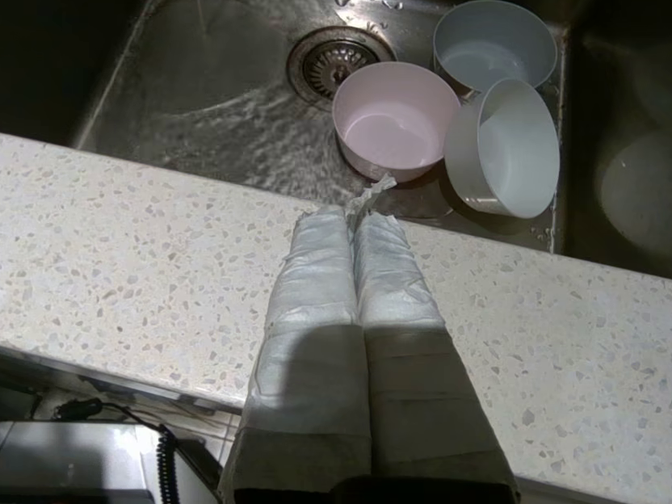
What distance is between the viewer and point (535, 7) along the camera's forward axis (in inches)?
21.89

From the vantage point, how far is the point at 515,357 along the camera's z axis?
215 millimetres

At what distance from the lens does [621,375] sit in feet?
0.71

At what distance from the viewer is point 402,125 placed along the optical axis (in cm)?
51.5

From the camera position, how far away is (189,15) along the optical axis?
56.9 cm

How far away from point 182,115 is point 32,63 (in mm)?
145

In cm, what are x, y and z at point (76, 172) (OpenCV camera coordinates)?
(-12.1, -3.7, 23.4)

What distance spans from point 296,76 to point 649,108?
0.32 m

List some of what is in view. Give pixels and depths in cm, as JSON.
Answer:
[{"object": "pink bowl", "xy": [396, 119], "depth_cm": 51.6}, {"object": "drain", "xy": [335, 57], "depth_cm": 55.6}, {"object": "speckled cream counter", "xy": [21, 231], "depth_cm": 22.5}]

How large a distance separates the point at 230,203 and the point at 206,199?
0.01 metres

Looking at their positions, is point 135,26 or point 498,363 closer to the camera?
point 498,363

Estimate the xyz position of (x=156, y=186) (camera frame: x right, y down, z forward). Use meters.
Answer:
(-0.083, -0.030, 0.233)

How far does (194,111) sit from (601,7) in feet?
1.33

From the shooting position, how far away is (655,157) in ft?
1.24

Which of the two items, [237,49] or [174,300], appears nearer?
[174,300]

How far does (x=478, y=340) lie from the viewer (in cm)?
21.7

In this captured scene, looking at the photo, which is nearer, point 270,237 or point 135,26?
point 270,237

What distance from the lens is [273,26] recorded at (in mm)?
569
